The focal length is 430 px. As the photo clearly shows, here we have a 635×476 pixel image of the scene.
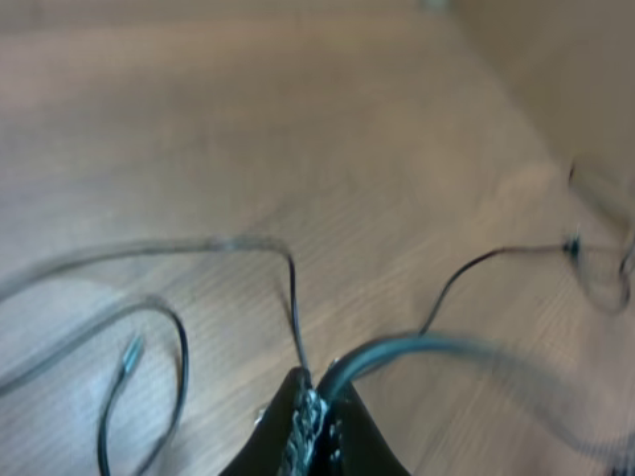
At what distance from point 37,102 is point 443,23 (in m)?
0.744

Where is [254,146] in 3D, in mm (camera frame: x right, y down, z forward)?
(-69, -101, 475)

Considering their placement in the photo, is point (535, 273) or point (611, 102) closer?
point (535, 273)

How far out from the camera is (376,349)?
437mm

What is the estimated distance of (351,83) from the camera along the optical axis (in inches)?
24.00

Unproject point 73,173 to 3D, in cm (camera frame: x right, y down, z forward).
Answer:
(-20.7, -5.5, 36.7)

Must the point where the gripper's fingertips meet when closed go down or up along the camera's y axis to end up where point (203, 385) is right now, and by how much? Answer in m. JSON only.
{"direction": "down", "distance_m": 0.084}

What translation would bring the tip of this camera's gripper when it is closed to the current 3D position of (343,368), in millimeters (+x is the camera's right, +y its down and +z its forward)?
(24, 89, 311)

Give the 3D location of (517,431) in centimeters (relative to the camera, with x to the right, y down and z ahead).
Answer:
(22.9, 22.2, 48.4)

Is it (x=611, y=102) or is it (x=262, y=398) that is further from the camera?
(x=611, y=102)

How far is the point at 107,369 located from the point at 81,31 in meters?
0.335

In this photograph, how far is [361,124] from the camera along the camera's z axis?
0.582 meters

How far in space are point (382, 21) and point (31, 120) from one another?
1.881ft

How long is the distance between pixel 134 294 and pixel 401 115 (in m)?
0.457

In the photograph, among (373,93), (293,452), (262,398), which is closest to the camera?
(293,452)

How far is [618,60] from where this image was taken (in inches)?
27.64

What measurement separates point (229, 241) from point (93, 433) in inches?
7.41

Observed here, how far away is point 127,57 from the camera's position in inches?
17.48

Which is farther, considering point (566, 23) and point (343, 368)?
point (566, 23)

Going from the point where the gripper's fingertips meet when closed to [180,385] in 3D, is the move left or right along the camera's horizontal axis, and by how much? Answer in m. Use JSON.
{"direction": "left", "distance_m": 0.107}

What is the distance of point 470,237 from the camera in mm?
592

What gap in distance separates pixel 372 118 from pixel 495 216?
23.8 cm

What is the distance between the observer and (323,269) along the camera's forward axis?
450mm

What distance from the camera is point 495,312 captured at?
55.0 cm

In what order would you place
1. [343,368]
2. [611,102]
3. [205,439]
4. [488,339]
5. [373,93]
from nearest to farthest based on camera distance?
1. [205,439]
2. [343,368]
3. [488,339]
4. [373,93]
5. [611,102]

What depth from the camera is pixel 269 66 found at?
1.775 feet

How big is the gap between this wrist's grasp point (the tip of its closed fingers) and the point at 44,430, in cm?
27.8
